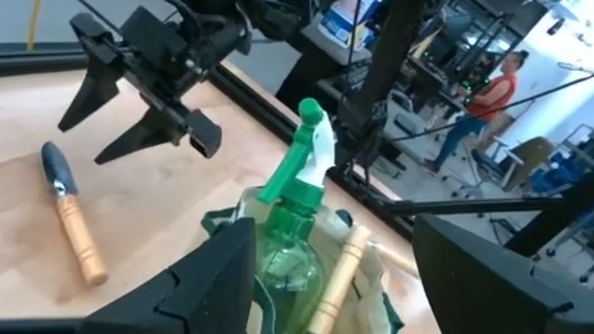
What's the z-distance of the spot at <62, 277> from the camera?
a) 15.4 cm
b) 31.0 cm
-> b)
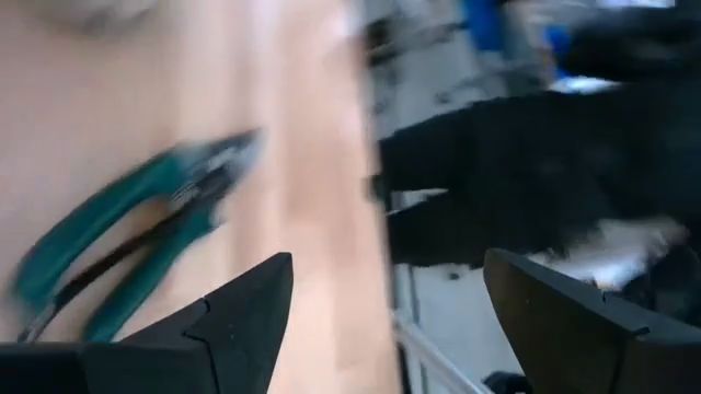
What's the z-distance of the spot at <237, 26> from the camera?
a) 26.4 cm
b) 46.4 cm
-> a)
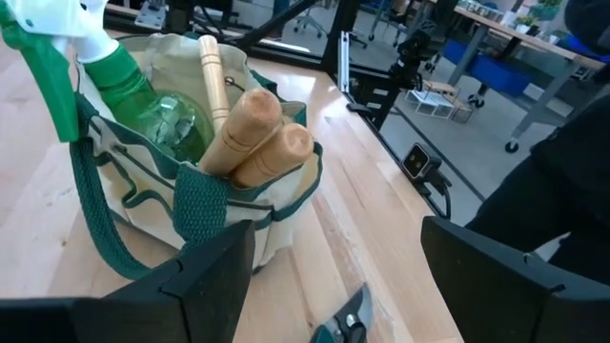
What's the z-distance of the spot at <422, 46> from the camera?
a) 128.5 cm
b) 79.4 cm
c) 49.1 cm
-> b)
